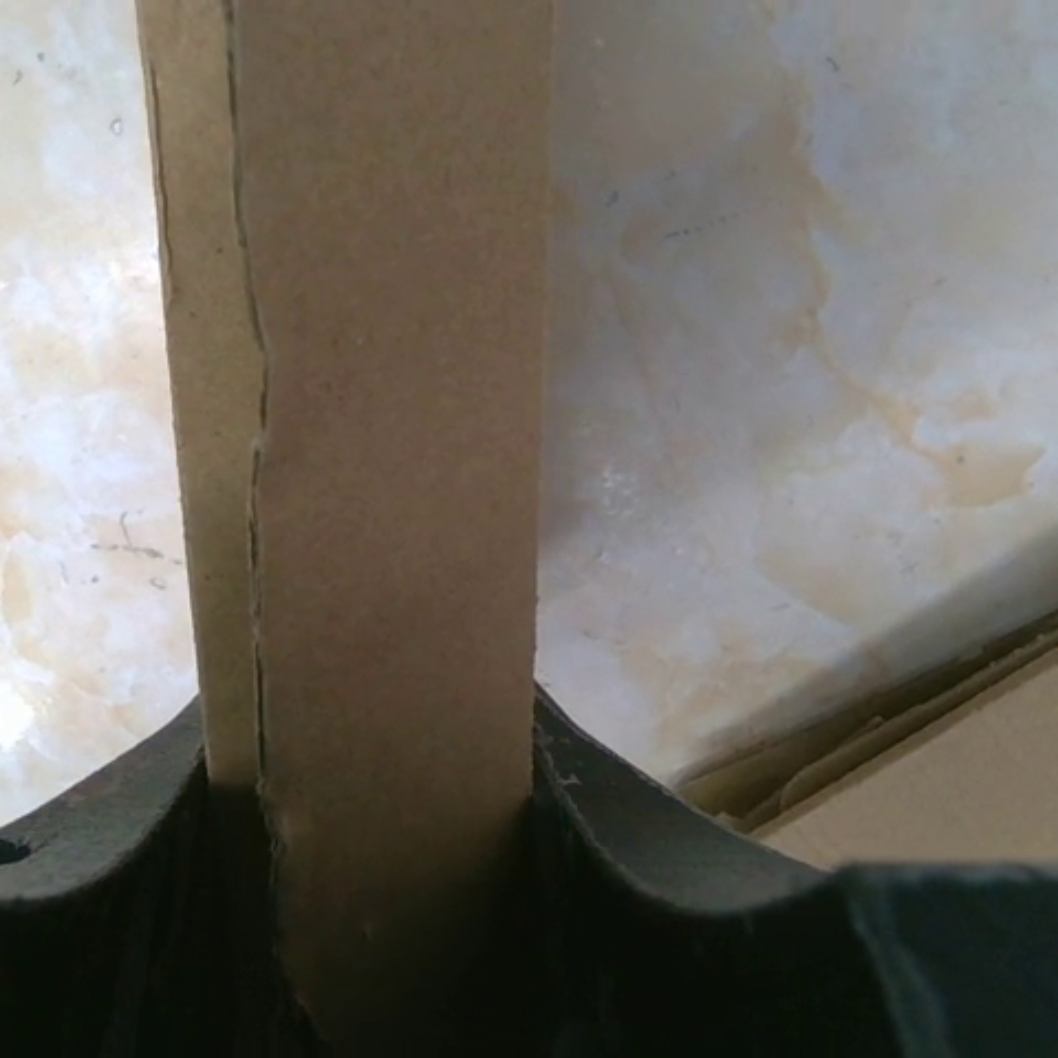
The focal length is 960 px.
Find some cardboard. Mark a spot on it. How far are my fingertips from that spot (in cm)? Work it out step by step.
Where the fingertips would meet: at (380, 667), depth ≈ 14.9 cm
Cardboard: at (349, 115), depth ≈ 6.9 cm
Forward = object depth − fingertip depth = 6.9 − 14.9 = -8.0 cm
Right of the fingertips ≈ 0.0 cm
Down from the fingertips ≈ -5.1 cm
Distance = √(forward² + right² + down²) = √((-8.0)² + 0.0² + (-5.1)²) = 9.5 cm
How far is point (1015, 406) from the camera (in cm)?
19.9
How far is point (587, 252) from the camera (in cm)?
19.8
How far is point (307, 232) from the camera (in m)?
0.071
